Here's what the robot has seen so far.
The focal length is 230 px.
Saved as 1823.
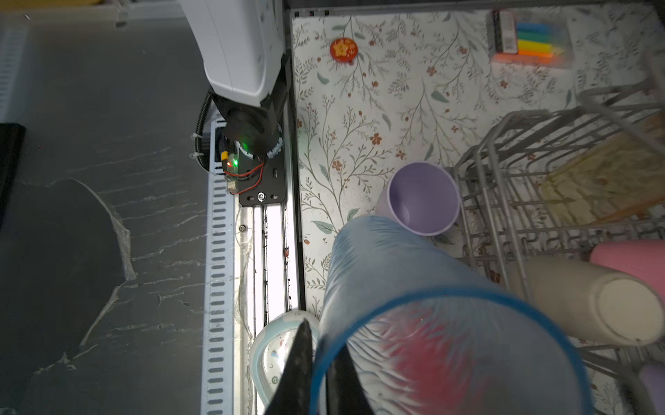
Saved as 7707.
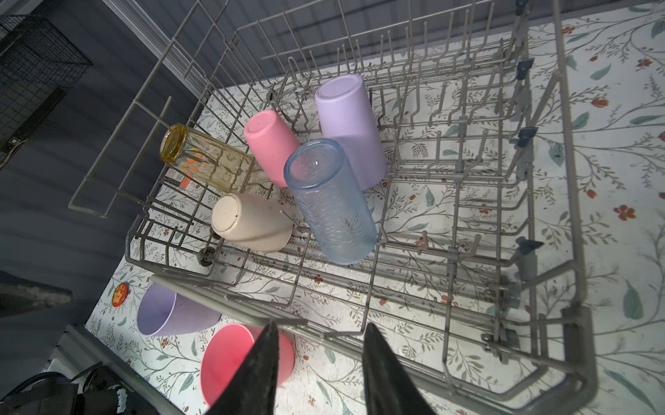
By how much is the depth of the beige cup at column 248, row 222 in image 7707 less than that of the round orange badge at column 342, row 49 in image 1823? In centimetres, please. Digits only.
11.6
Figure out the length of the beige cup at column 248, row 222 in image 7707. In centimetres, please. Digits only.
11.8
